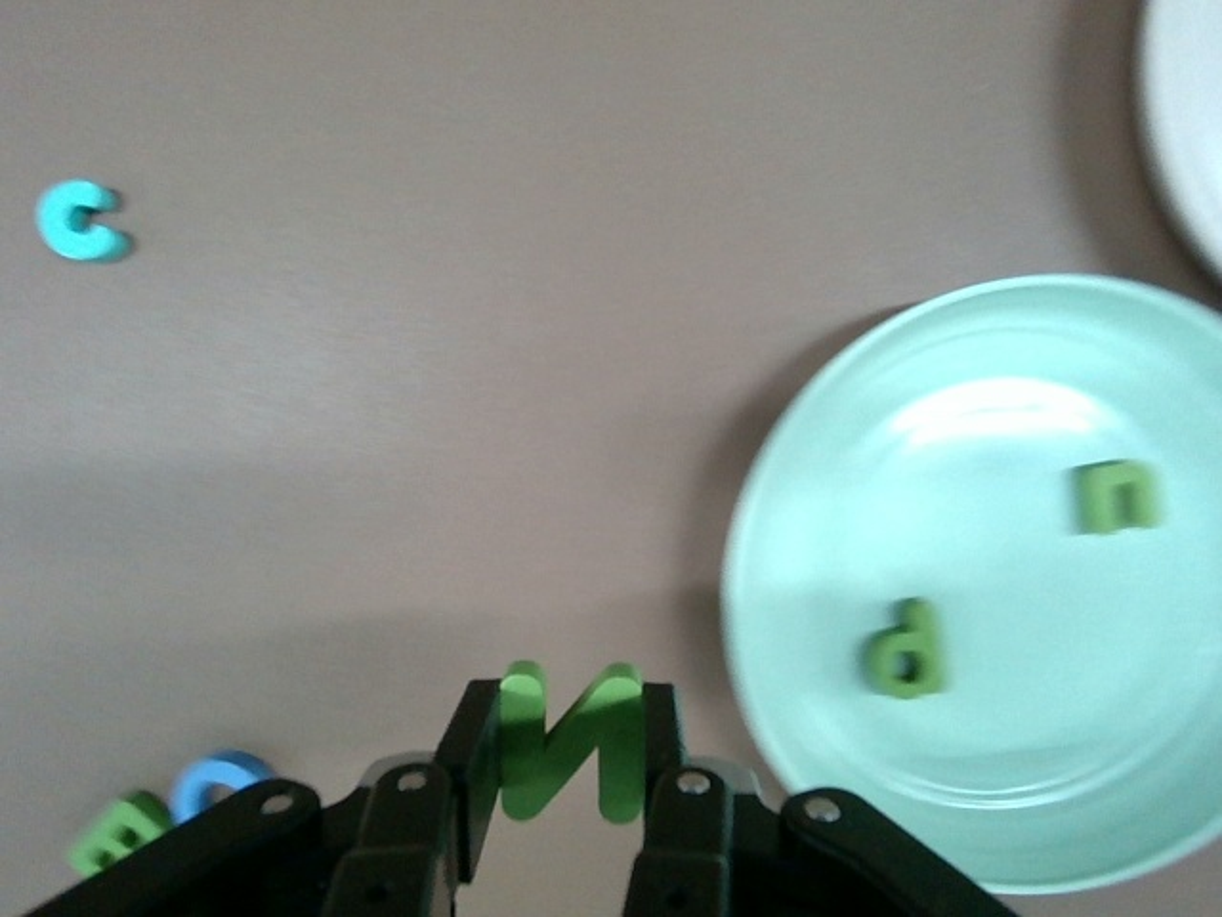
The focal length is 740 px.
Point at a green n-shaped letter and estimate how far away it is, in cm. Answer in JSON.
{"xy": [1117, 495], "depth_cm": 24.7}
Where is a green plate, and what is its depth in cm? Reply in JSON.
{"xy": [944, 472], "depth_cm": 25.0}
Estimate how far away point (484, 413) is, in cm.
25.1
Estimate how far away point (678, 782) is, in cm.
11.8
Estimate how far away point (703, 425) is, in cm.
25.2
